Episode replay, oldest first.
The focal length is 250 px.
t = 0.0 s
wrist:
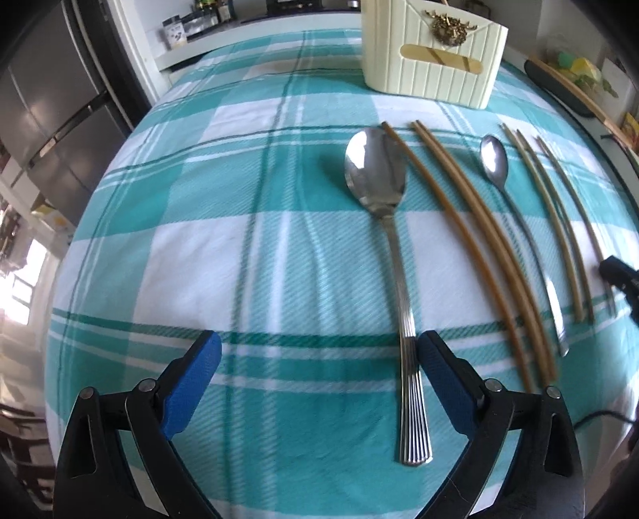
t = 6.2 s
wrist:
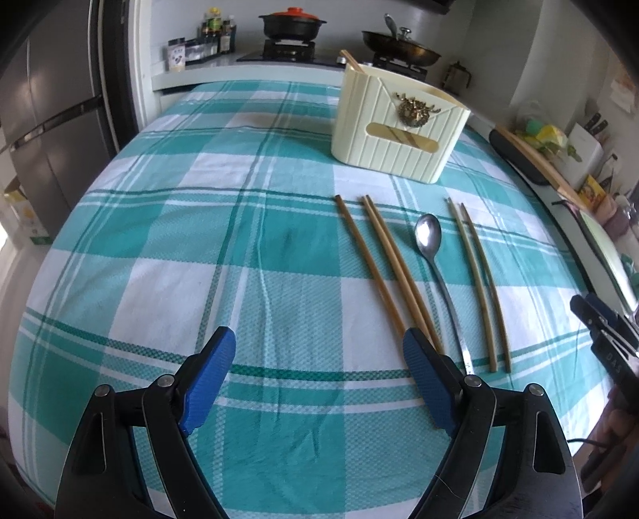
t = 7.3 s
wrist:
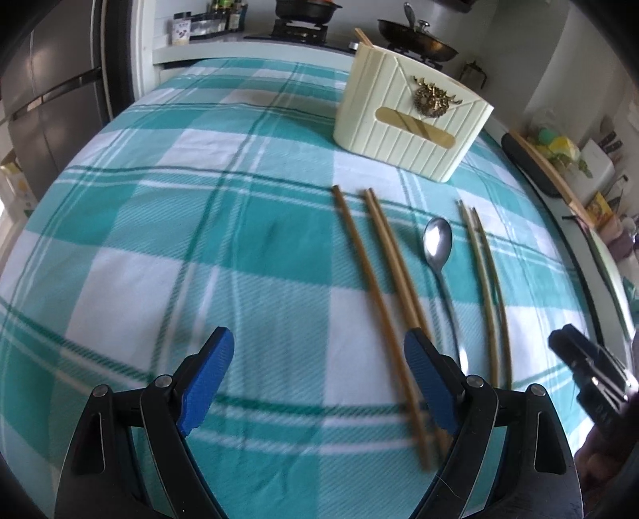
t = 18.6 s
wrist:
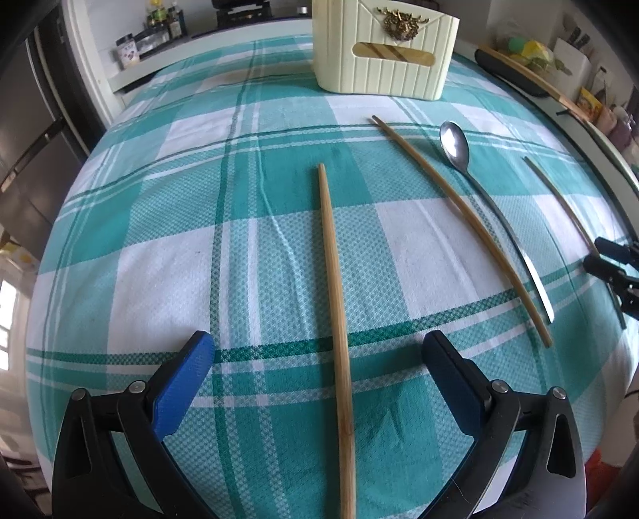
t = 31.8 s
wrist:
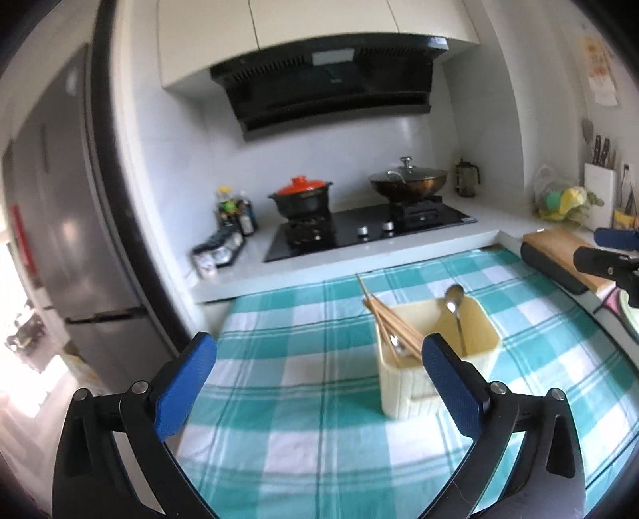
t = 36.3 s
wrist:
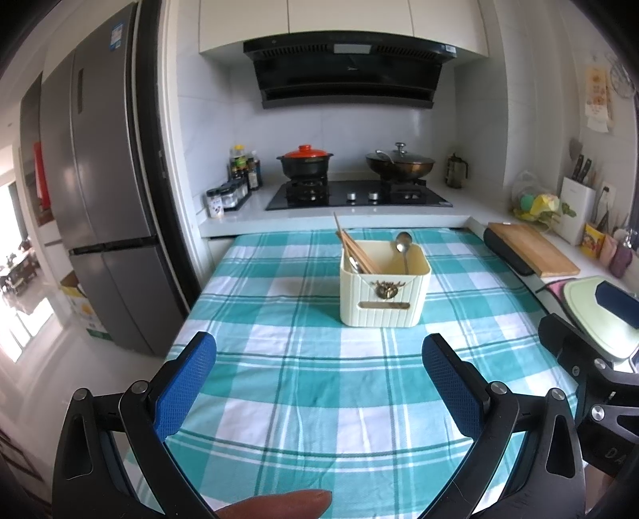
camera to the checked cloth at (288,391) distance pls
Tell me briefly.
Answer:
The camera is 355 mm from the checked cloth at (288,391).
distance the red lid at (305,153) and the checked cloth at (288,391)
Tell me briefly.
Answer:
Straight line: 912 mm.
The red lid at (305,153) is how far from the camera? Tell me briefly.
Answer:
The depth is 971 mm.
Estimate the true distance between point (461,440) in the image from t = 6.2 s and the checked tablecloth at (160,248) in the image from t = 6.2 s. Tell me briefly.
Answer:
roughly 234 mm
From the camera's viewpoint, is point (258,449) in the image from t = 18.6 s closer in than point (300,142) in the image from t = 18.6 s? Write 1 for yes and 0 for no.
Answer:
1
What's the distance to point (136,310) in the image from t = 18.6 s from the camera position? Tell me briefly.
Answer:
It's 115 mm away.
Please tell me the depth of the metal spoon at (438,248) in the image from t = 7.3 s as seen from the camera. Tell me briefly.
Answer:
Roughly 188 mm.
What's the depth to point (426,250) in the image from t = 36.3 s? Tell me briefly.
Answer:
711 mm, roughly.
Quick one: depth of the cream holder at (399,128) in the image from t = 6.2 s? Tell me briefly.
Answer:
The depth is 252 mm.
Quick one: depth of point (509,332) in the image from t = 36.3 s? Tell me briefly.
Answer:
Depth: 394 mm.
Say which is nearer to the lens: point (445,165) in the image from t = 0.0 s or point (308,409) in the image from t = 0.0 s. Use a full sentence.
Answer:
That would be point (308,409) in the image from t = 0.0 s.
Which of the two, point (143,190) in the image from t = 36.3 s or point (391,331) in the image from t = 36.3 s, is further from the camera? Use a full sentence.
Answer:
My answer is point (143,190) in the image from t = 36.3 s.
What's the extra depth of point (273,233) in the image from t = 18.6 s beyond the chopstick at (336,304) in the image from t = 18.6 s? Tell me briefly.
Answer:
By about 22 mm.
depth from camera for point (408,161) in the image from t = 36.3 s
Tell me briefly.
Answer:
I'd say 900 mm.
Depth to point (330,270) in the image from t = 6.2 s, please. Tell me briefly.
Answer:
199 mm or so.
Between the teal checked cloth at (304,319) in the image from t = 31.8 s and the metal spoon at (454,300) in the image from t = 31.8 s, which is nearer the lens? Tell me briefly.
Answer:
It looks like the metal spoon is nearer.
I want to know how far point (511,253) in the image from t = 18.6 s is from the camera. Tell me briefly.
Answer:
Looks like 130 mm.
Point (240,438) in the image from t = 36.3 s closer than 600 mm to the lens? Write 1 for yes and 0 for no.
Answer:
1
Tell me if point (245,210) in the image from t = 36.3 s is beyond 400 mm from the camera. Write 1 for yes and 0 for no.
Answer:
1
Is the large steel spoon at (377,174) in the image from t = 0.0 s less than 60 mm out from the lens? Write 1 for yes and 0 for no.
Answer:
0
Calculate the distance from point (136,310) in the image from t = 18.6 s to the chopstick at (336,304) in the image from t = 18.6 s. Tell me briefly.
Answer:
That's roughly 116 mm.
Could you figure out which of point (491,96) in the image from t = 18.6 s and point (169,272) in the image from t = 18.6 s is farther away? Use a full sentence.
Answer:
Point (491,96) in the image from t = 18.6 s is more distant.
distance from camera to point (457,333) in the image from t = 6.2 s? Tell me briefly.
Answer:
That's 178 mm.
